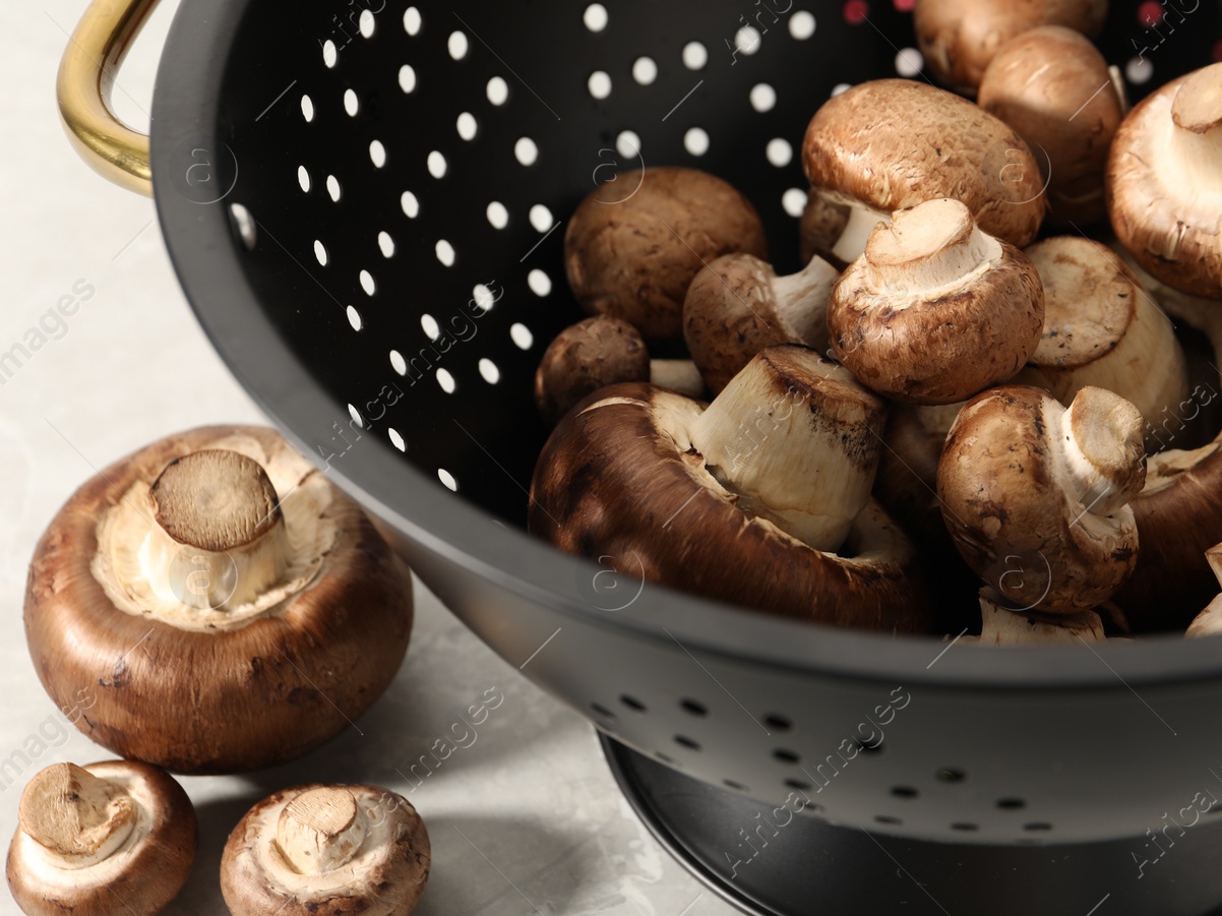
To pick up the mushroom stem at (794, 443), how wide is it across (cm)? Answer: My estimate is 2.6 cm.
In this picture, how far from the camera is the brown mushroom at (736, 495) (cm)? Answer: About 33.8 cm from the camera.
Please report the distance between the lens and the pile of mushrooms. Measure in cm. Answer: Its depth is about 36.0 cm.
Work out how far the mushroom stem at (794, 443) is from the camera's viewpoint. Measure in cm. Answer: Roughly 33.7 cm from the viewpoint.
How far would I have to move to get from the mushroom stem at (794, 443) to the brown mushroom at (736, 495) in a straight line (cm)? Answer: 1.2 cm or so.
